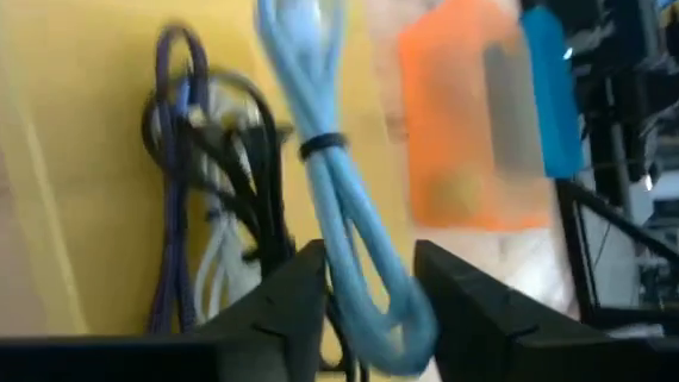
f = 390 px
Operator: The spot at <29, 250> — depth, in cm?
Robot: About 12.4 cm
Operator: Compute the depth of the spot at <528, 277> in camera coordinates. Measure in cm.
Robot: About 47.7 cm
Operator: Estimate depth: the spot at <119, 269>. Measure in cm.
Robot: About 14.3 cm
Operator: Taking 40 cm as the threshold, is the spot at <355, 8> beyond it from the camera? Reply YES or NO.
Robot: NO
